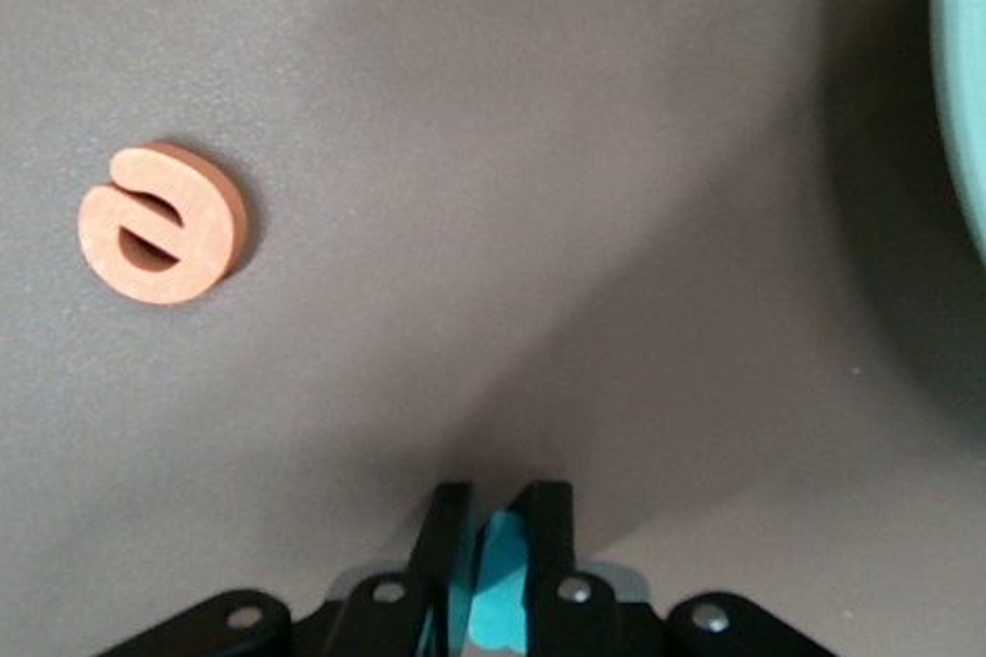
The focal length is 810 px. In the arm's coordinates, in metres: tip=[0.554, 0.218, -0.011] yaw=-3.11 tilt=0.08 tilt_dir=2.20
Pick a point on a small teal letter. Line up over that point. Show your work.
Small teal letter: at (499, 580)
Where the gripper would land: (511, 532)
Gap right in the image ~ -0.002 m
Gap up in the image ~ -0.002 m
Image right, in the arm's axes = (cos(yaw), sin(yaw)) = (cos(-3.11), sin(-3.11)) = (-1.000, -0.032)
Image up, in the arm's axes = (-sin(yaw), cos(yaw)) = (0.032, -1.000)
Move = gap right * image right + gap up * image up = -0.002 * (-1.000, -0.032) + (-0.002) * (0.032, -1.000) = (0.002, 0.002) m
New position = tip + move = (0.554, 0.218) + (0.002, 0.002) = (0.556, 0.220) m
Distance to move = sqrt(0.002**2 + 0.002**2) = 0.003 m
Lined up before moving (within 0.02 m)? 0.003 < 0.02, so yes
